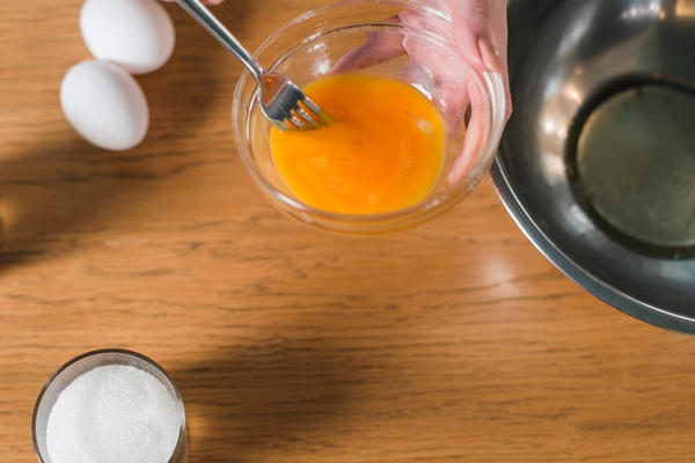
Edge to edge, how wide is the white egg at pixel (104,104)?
about 1.7 inches
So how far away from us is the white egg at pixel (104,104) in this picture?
about 23.2 inches
